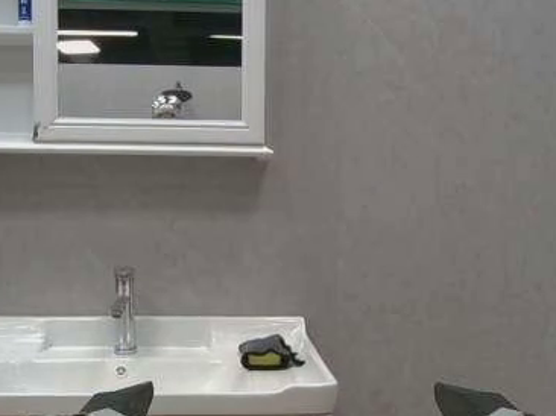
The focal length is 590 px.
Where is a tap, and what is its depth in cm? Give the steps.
Location: (123, 310)
Edges: (121, 268), (123, 354)
Apparent span = sqrt((123 - 121)^2 + (354 - 268)^2) = 86 px
Real span: about 19.3 cm
Depth = focal length * real span / apparent span = 590 * 19.3 / 86 = 132.4 cm
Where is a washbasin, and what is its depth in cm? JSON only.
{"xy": [32, 366], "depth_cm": 123.9}
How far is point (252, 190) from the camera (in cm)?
137.4
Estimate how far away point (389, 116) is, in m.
1.383
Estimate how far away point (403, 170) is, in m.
1.395
